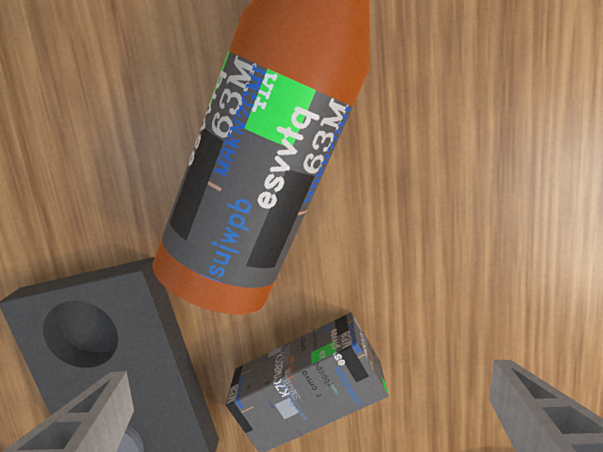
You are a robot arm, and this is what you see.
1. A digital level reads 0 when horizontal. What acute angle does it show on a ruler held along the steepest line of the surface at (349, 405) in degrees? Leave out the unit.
0
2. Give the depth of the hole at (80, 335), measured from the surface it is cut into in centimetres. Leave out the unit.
1.6
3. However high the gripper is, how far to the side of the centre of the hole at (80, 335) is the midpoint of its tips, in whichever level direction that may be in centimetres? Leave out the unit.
14.6
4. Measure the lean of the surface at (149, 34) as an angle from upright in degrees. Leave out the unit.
90
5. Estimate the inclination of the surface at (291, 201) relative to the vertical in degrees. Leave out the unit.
46
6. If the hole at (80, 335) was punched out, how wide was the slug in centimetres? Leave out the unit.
4.3
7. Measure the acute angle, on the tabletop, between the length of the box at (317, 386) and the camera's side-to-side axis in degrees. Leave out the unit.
29
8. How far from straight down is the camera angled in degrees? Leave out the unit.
17
